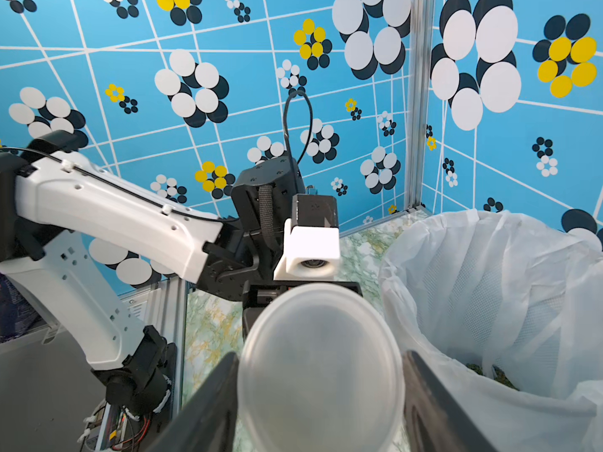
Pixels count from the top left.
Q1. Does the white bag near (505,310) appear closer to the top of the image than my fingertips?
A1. Yes.

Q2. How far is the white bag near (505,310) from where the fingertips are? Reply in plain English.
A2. Around 41.9 cm, I'd say.

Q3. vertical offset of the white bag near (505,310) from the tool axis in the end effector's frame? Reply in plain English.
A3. It's 21.3 cm down in the gripper's frame.

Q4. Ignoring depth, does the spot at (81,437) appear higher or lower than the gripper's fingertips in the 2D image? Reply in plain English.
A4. In the 2D image, the spot at (81,437) appears lower than the gripper's fingertips.

